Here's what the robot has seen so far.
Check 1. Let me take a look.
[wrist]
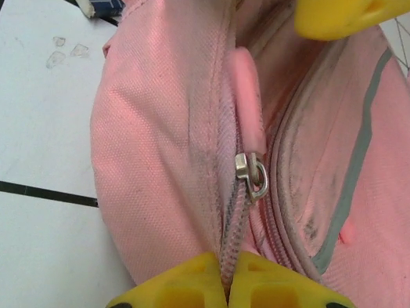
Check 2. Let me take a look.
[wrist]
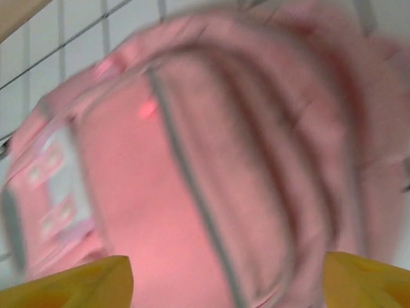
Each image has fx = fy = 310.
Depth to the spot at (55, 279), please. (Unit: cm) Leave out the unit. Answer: 7.6
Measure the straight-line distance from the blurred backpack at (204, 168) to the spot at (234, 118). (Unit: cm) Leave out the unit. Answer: 4.4
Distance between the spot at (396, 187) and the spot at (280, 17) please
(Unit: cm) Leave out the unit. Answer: 17.3
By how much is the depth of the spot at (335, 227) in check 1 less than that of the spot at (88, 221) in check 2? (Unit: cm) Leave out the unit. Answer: 14.8
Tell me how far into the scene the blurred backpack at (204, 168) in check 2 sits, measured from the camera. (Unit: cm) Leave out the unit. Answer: 23.0
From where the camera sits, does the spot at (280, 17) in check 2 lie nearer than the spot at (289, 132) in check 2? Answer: No.
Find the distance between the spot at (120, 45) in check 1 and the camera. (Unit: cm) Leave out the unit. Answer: 11.3
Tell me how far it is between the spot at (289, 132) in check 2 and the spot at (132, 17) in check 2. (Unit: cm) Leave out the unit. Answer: 29.8
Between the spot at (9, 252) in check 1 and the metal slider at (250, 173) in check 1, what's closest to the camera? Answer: metal slider at (250, 173) in check 1
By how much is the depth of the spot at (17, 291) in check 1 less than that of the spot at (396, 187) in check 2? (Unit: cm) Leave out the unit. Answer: 9.8
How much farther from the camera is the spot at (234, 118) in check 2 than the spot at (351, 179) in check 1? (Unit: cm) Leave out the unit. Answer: 6.5
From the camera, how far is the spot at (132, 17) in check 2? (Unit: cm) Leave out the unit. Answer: 40.2
